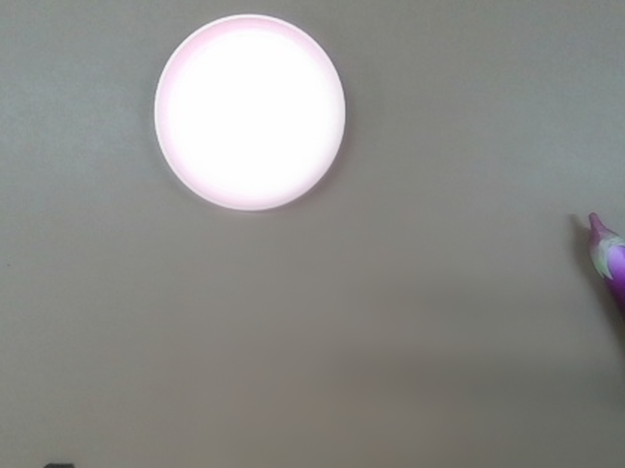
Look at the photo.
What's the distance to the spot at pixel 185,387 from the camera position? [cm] Judging by eye, the spot at pixel 185,387 is 65.3 centimetres from the camera.
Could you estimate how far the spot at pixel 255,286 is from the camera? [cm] The spot at pixel 255,286 lies at roughly 64.7 centimetres from the camera.
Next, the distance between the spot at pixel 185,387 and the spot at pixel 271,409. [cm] The distance separating the spot at pixel 185,387 and the spot at pixel 271,409 is roughly 10.4 centimetres.
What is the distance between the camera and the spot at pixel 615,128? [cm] The z-distance from the camera to the spot at pixel 615,128 is 64.9 centimetres.
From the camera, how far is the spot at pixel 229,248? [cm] Measured from the camera, the spot at pixel 229,248 is 64.3 centimetres away.
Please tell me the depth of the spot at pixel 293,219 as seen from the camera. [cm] From the viewpoint of this photo, the spot at pixel 293,219 is 64.3 centimetres away.
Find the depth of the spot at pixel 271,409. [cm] The spot at pixel 271,409 appears at a camera distance of 65.8 centimetres.
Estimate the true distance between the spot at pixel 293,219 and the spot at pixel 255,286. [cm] The vector from the spot at pixel 293,219 to the spot at pixel 255,286 has a length of 8.7 centimetres.
